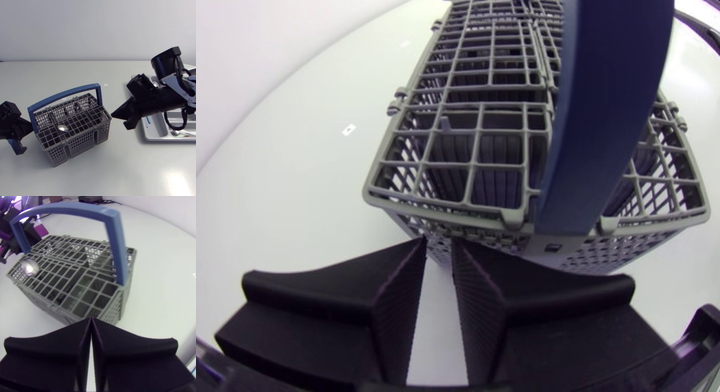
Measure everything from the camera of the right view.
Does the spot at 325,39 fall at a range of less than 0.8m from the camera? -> yep
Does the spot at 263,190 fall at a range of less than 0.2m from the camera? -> nope
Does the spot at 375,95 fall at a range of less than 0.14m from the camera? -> nope
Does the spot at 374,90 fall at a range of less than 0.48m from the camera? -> yep
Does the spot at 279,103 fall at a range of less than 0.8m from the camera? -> yep
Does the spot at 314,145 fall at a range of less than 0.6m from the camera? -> yep
